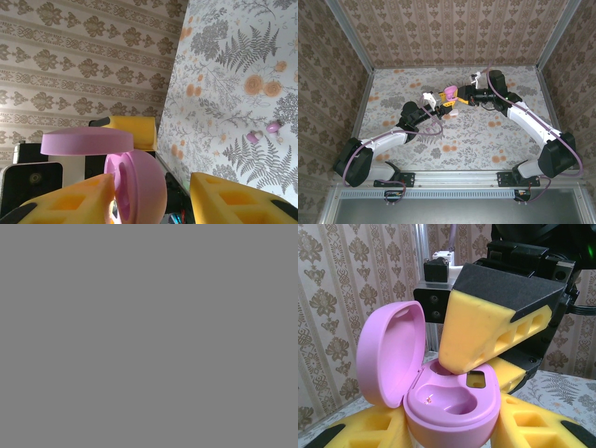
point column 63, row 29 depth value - 58.6 cm
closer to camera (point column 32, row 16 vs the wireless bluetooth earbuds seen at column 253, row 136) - The wireless bluetooth earbuds seen at column 253, row 136
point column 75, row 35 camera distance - 60.4 cm
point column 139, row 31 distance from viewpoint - 67.1 cm
